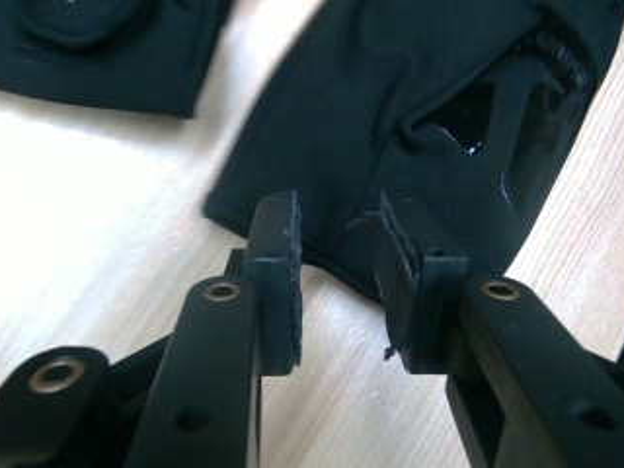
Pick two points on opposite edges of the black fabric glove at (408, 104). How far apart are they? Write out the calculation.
True size ≈ 10.5 cm
Edges: (293, 48), (555, 177)
Size in pixels = √((555 − 293)² + (177 − 48)²) = 292 px
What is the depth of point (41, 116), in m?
0.131
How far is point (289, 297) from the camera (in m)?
0.083
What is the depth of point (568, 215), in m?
0.157
